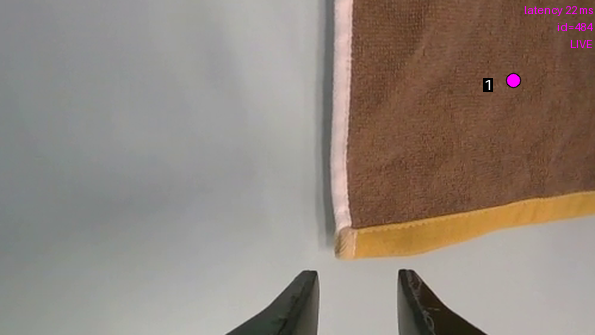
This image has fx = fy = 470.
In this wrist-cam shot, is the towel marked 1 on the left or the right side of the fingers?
Right
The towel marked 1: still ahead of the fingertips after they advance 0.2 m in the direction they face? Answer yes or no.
No
